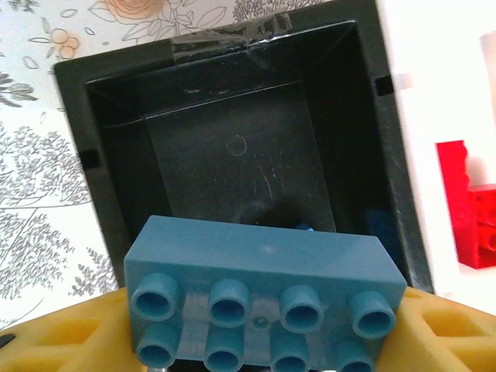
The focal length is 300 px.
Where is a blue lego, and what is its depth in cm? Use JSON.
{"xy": [263, 291], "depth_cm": 6.8}
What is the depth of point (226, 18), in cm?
18.0
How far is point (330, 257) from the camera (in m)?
0.072
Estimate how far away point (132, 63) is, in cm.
10.5
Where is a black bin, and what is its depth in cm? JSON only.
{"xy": [233, 148], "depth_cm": 18.3}
